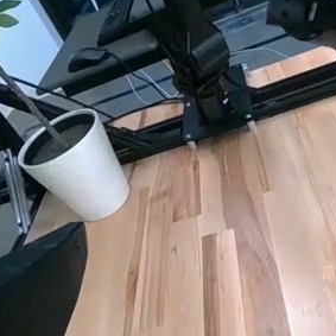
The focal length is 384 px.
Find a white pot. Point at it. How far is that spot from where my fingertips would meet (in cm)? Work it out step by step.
Where the fingertips would meet: at (235, 234), depth ≈ 10.9 cm
White pot: at (77, 164), depth ≈ 52.9 cm
Forward = object depth - fingertip depth = 52.9 - 10.9 = 42.0 cm
Right of the fingertips ≈ -17.7 cm
Down from the fingertips ≈ -2.6 cm
Total distance = sqrt(forward^2 + right^2 + down^2) = sqrt(42.0^2 + (-17.7)^2 + (-2.6)^2) = 45.7 cm
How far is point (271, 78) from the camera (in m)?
0.740
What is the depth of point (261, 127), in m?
0.635
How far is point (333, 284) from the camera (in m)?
0.387
